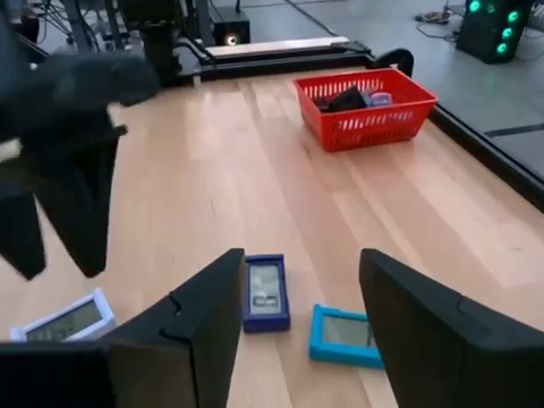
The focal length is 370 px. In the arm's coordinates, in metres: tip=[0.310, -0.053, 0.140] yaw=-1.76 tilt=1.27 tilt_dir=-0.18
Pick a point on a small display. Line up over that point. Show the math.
Small display: pixel (66, 324)
Spot straight below the gripper: below the image
Offset right in the image ≈ -0.163 m
Offset up in the image ≈ 0.078 m
Image right, in the arm's axes = (cos(yaw), sin(yaw)) = (cos(-1.76), sin(-1.76)) = (-0.188, -0.982)
Image up, in the arm's axes = (-sin(yaw), cos(yaw)) = (0.982, -0.188)
Move = offset right × image right + offset up × image up = -0.163 × (-0.188, -0.982) + 0.078 × (0.982, -0.188) = (0.107, 0.145) m
New position = tip + move = (0.310, -0.053) + (0.107, 0.145) = (0.417, 0.092) m
Length of the move = √(0.107² + 0.145²) = 0.180 m
Lined up before the move (within 0.02 m)? 0.180 ≥ 0.02, so no
